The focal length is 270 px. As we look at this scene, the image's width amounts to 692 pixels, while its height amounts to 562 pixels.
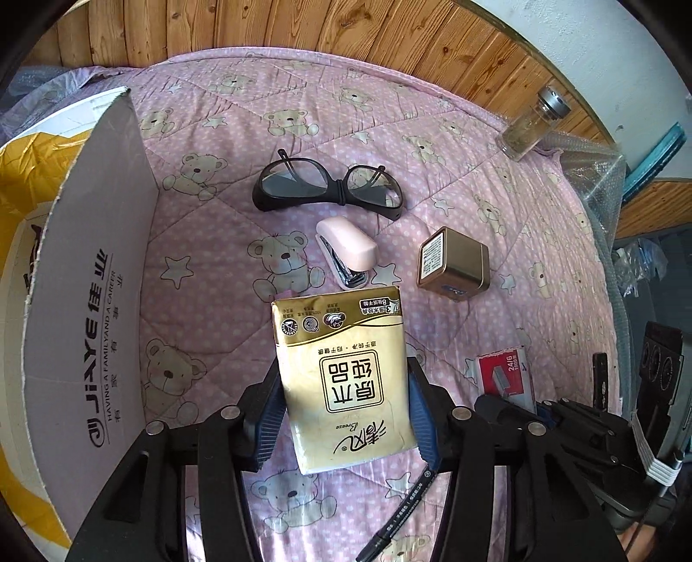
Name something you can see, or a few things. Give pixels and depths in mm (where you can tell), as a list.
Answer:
- glass jar [534, 123]
- pink stapler [346, 250]: 190 mm
- gold tissue pack [341, 371]: 98 mm
- gold tin [454, 263]: 206 mm
- cardboard box [87, 276]
- wooden wall [302, 30]

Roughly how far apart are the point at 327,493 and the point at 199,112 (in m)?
0.418

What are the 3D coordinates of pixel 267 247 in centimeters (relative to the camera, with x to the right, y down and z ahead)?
(-6.5, -3.7, 21.0)

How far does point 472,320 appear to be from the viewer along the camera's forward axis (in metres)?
0.250

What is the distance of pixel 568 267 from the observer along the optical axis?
359mm

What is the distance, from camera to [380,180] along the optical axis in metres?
0.255

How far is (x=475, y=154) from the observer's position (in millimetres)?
360

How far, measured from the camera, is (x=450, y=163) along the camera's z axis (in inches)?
12.81

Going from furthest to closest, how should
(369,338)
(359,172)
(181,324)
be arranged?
(359,172) → (181,324) → (369,338)

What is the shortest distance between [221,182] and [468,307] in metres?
0.272

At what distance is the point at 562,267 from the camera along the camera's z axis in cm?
35.0

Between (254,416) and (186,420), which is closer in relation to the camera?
(254,416)

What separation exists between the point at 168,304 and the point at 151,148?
0.189 m

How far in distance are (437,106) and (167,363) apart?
551 mm

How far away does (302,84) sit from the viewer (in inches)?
11.75

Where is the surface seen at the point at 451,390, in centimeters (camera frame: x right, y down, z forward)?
(9.6, 8.8, 21.7)

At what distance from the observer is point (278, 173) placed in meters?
0.231

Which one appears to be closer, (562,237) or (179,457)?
(179,457)
